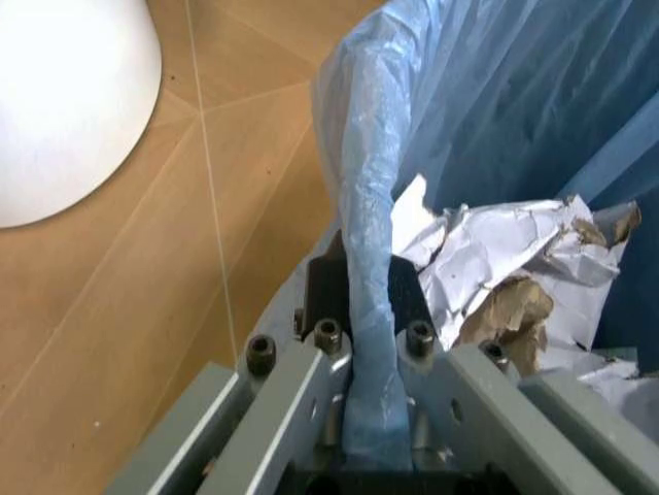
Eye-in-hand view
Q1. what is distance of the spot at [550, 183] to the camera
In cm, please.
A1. 20.4 cm

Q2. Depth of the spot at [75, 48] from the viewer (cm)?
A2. 33.3 cm

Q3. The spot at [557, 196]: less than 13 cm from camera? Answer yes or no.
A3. no

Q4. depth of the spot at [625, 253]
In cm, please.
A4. 18.6 cm

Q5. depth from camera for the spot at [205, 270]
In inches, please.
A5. 16.3 in

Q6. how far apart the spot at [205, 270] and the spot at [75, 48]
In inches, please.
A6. 8.5 in

